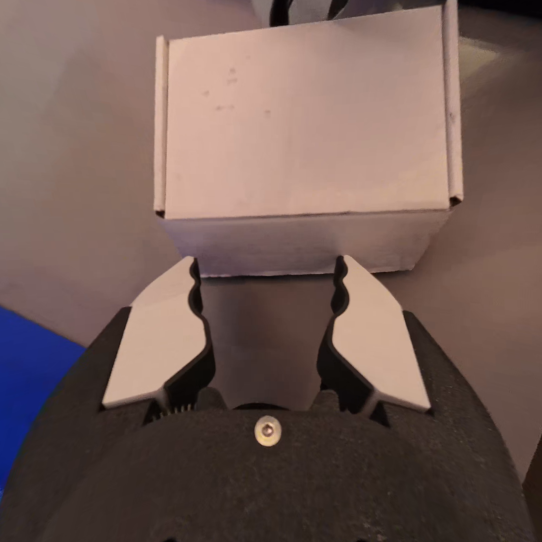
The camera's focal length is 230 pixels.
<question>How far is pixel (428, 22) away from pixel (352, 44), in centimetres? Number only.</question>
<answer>3.6</answer>
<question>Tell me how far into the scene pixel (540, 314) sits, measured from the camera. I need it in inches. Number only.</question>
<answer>5.7</answer>
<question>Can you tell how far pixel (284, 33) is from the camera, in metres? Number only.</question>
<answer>0.121</answer>
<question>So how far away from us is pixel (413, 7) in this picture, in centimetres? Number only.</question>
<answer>17.0</answer>
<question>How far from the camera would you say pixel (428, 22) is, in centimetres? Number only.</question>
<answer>11.2</answer>
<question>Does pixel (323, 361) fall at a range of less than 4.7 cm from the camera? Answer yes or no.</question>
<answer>No.</answer>
